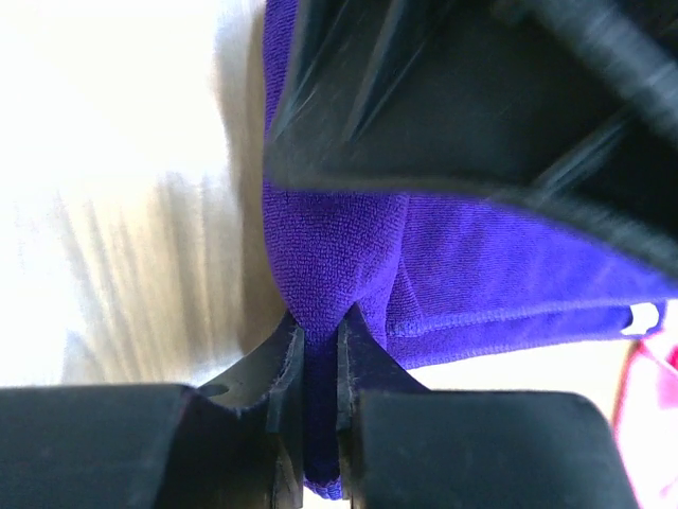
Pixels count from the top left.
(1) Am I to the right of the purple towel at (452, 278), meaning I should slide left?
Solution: no
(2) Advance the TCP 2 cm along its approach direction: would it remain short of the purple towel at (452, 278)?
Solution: yes
